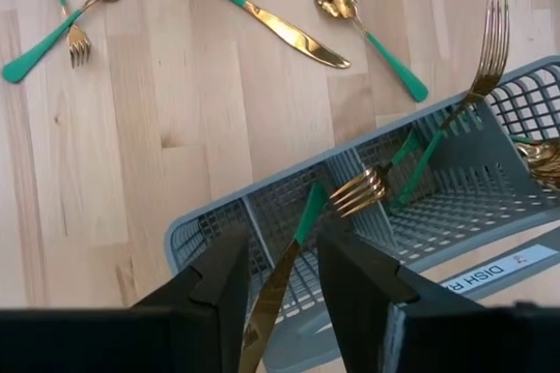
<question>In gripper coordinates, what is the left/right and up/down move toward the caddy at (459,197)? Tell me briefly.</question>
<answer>It's 17.6 cm to the right and 6.1 cm down.</answer>
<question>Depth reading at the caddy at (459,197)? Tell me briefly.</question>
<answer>It's about 30.4 cm away.</answer>
